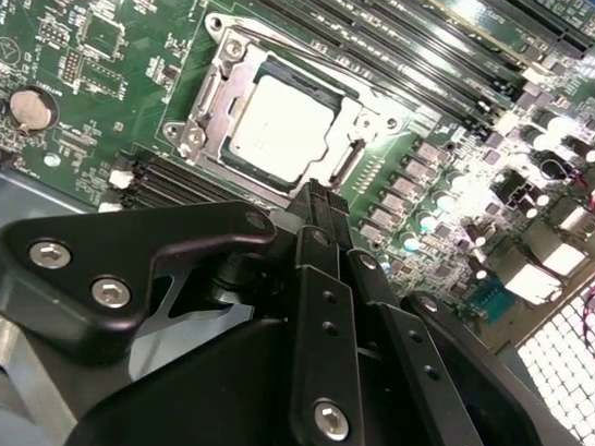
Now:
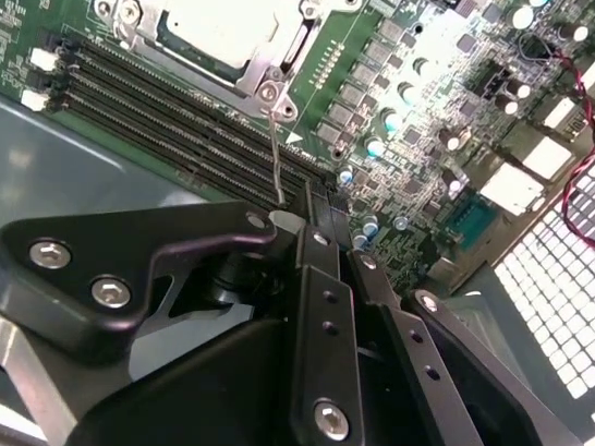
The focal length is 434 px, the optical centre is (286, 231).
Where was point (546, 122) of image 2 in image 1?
[562, 226]
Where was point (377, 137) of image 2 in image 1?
[412, 233]
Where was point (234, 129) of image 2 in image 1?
hidden
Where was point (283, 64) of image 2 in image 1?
[332, 178]
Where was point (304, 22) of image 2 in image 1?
[351, 144]
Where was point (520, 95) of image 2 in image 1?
[539, 203]
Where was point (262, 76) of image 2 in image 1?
hidden
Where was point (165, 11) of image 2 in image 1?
[228, 137]
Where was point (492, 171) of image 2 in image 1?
[515, 267]
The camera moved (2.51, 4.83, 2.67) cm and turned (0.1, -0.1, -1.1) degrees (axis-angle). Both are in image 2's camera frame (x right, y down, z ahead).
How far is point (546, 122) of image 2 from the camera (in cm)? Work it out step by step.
Match in image 1: (562, 226)
Lens distortion: small
With the camera's turn undone = (562, 226) rotated by (-0.1, 0.1, 1.1) degrees = (563, 232)
Shift in y = 232 - 122 = 110 px
Pixels from centre = 232 - 231 = 1 px
Depth = (focal length * move down - pixels from centre * move ahead) / shift = (434 * 4.83 - 1 * 2.67) / 110 = (2096.22 - 2.67) / 110 = 2093.55 / 110 = 19.0 cm
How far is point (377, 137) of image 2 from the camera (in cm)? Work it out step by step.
Match in image 1: (412, 233)
Lens distortion: small
With the camera's turn undone = (412, 233) rotated by (-0.1, 0.1, 1.1) degrees = (413, 236)
Shift in y = 236 - 137 = 99 px
Pixels from centre = 236 - 231 = 5 px
Depth = (focal length * move down - pixels from centre * move ahead) / shift = (434 * 4.83 - 5 * 2.67) / 99 = (2096.22 - 13.35) / 99 = 2082.87 / 99 = 21.0 cm
